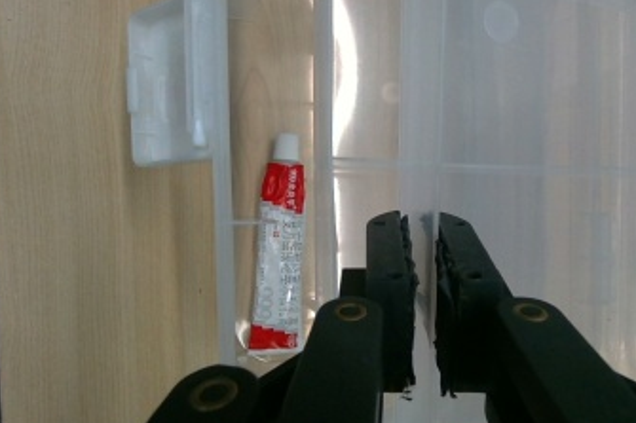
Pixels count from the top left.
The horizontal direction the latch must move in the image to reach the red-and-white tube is right.
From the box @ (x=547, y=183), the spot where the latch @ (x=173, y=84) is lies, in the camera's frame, 16.0 centimetres to the left, 4.1 centimetres up and 0.7 centimetres back.
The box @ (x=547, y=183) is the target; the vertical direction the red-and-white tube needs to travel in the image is up.
